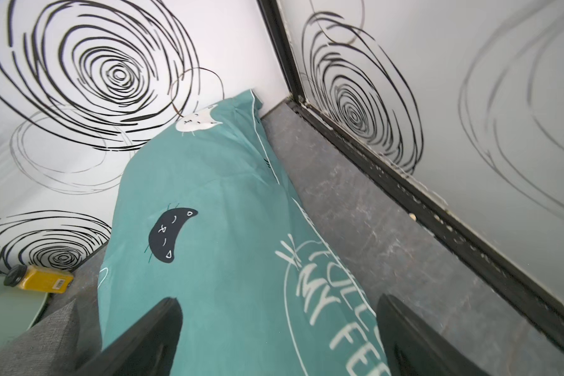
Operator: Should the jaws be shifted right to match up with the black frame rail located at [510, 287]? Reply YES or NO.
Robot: YES
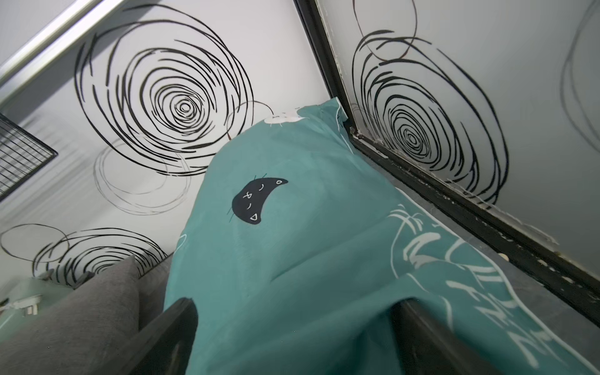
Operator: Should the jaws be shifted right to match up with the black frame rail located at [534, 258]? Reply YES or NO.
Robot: YES
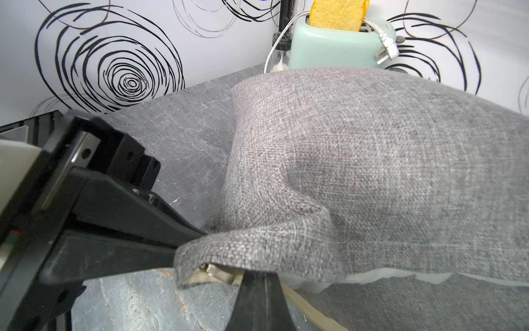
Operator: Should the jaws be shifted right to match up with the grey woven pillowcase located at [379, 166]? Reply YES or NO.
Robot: YES
